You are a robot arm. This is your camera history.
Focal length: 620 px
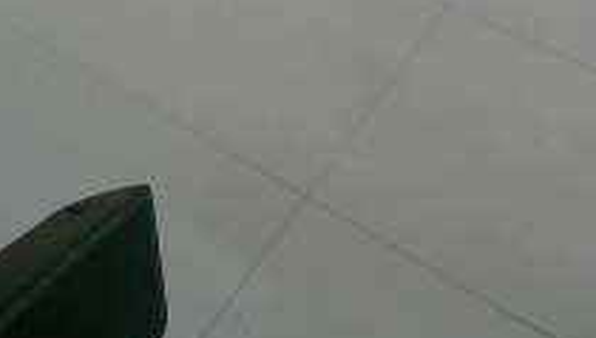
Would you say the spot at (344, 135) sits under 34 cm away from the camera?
yep

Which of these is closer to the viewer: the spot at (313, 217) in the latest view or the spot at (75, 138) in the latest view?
The spot at (313, 217) in the latest view is nearer.

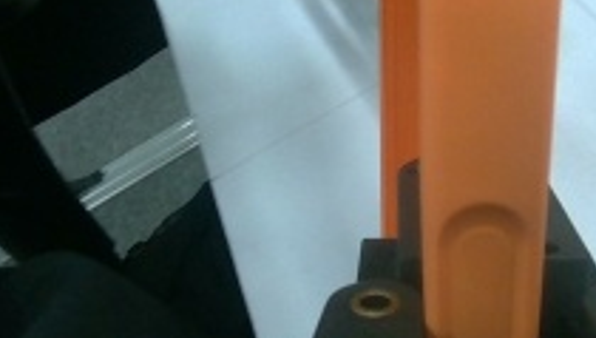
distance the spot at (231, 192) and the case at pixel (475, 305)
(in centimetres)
25.0 cm or so.

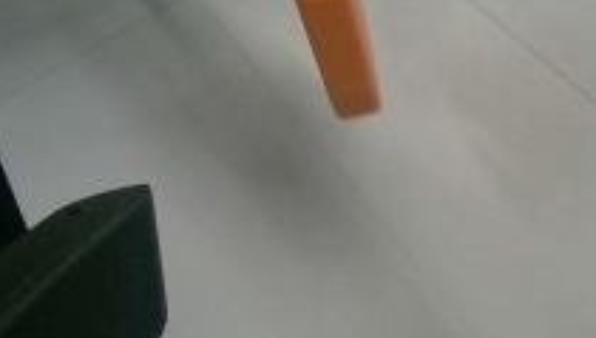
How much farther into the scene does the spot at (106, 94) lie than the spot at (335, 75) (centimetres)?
Approximately 14.0 cm.

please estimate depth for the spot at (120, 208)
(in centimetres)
Depth: 8.5 cm.

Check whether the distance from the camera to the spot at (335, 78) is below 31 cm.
yep

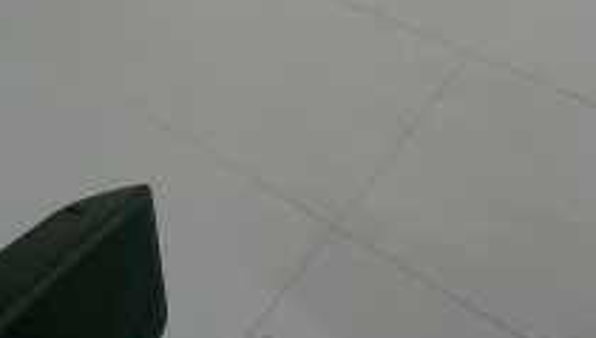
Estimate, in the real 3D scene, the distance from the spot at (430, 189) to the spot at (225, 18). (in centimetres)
The distance is about 13.3 cm.

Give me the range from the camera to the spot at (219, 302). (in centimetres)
21.8 cm or so.

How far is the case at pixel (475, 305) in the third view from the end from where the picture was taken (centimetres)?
It's about 6.7 cm away.

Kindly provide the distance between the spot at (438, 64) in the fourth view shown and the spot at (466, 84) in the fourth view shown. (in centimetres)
That's roughly 1.6 cm.

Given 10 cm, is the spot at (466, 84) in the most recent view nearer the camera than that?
nope

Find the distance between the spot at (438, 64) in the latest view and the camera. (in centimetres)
I'd estimate 24.7 cm.

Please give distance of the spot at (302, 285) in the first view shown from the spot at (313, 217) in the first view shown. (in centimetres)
Estimated: 2.3 cm.

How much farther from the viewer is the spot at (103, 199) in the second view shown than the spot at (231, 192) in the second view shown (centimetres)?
Just about 103.9 cm.

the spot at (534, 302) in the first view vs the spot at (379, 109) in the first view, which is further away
Farther: the spot at (379, 109) in the first view

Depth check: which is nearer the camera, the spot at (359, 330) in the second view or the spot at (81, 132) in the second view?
The spot at (359, 330) in the second view is nearer.

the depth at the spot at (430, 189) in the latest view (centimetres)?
It's 21.8 cm away.

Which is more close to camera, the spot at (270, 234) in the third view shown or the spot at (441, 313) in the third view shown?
Closer: the spot at (441, 313) in the third view shown

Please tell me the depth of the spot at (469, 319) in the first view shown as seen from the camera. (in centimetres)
Close to 17.9 cm.

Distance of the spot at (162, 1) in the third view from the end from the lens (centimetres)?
Roughly 43.6 cm.

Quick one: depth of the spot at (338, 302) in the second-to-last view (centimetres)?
I'd say 20.8 cm.

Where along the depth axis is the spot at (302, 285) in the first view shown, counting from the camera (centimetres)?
Roughly 19.5 cm from the viewpoint.

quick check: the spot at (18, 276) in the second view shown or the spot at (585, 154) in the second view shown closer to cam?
The closer one is the spot at (585, 154) in the second view shown.

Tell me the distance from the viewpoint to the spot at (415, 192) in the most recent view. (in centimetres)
It's about 21.9 cm away.

